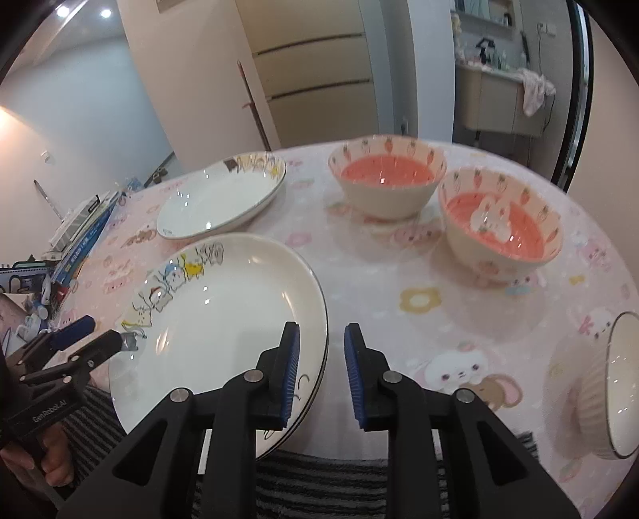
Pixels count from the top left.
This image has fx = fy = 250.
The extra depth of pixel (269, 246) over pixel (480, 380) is 0.066 m.
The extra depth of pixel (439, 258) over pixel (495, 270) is 0.061 m.
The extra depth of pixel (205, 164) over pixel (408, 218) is 1.421 m.
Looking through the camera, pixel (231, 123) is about 1.419 m away.
